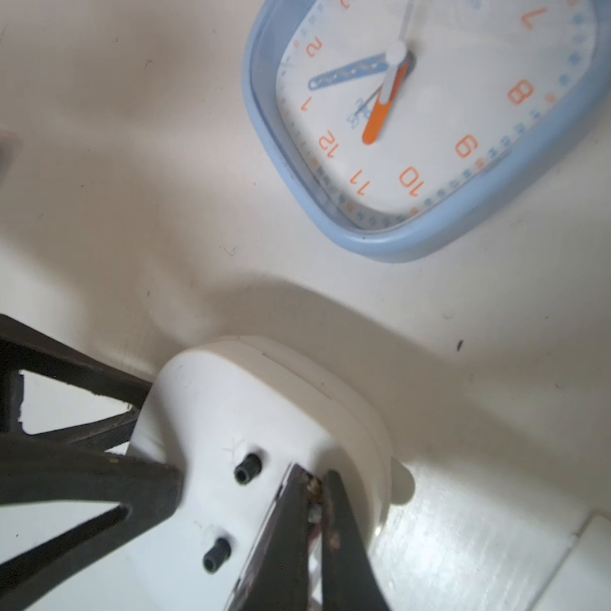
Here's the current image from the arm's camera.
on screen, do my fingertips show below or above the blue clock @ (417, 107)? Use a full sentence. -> In the image, the fingertips are below the blue clock @ (417, 107).
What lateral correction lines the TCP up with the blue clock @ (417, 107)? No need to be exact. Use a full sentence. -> I need to move sideways to line up with the blue clock @ (417, 107), and the move is 3 centimeters to the right.
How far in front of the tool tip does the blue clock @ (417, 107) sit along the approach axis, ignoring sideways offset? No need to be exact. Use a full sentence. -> The axial distance from the jaws to the blue clock @ (417, 107) is 5 centimeters.
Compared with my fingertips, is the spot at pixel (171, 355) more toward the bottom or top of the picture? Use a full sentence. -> The spot at pixel (171, 355) is closer to the top edge than the fingertips.
